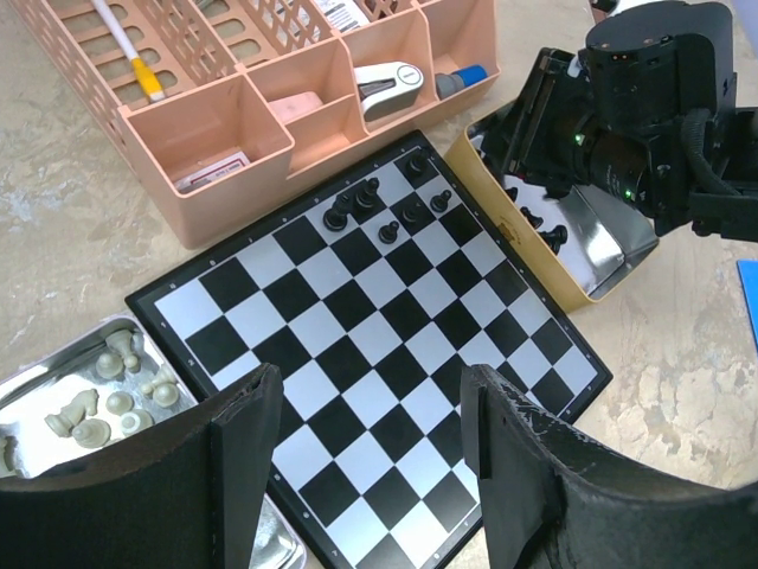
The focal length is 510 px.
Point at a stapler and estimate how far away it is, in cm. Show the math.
Pixel: (387, 82)
Edge pixels: (386, 63), (396, 110)
Size in pixels = √((396 - 386)² + (110 - 63)²) = 48 px
Physical size ≈ 3.9 cm
Distance from the camera = focal length × physical size / size in pixels = 510 × 3.9 / 48 = 41.4 cm
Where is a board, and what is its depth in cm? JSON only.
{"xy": [366, 313], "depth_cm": 39.2}
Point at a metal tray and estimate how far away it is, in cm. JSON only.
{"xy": [4, 414], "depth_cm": 30.7}
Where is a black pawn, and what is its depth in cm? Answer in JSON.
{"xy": [439, 200], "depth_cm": 43.8}
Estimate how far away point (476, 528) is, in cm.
37.2
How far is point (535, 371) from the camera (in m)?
0.43
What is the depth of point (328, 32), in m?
0.38
